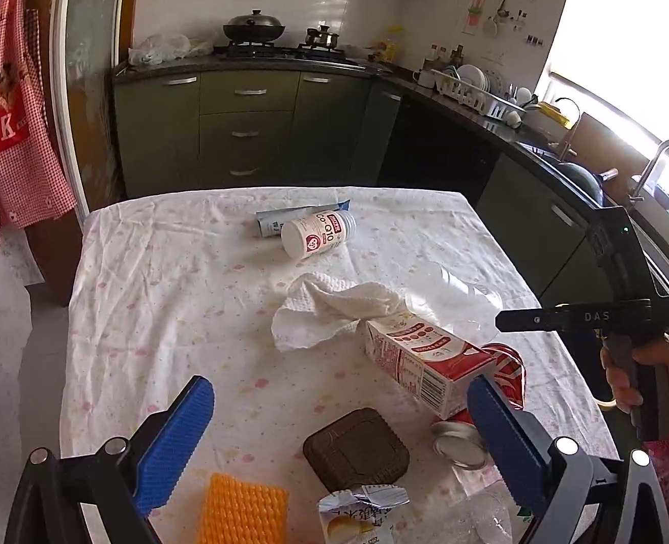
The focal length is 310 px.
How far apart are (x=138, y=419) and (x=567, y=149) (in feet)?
5.089

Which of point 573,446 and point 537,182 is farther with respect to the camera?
point 537,182

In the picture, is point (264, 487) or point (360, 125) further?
point (360, 125)

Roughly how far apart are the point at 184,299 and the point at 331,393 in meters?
0.175

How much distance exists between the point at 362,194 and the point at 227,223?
20.4 centimetres

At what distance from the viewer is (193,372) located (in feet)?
0.801

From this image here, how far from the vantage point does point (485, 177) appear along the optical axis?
0.997 metres

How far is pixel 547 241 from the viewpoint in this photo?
81.8 centimetres

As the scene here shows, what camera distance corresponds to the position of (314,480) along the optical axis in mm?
200

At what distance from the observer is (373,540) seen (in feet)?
0.486

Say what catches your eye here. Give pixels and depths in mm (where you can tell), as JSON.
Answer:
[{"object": "brown square lid", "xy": [357, 468], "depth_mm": 188}, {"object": "flowered tablecloth", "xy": [162, 315], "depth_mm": 275}, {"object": "red apron", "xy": [9, 112]}, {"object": "sink counter", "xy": [553, 176], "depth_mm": 746}, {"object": "crumpled paper towel", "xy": [329, 315], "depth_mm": 301}, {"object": "clear bottle", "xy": [452, 539]}]

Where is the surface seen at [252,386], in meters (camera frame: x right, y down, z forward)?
(-0.070, 0.097, 0.248)

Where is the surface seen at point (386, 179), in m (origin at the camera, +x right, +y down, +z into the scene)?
(0.264, -0.471, 1.528)

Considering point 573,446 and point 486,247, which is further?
point 486,247

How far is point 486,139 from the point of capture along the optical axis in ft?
3.101

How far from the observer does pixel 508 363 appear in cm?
24.1

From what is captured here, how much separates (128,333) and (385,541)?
11.21 inches

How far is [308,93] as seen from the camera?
1366mm
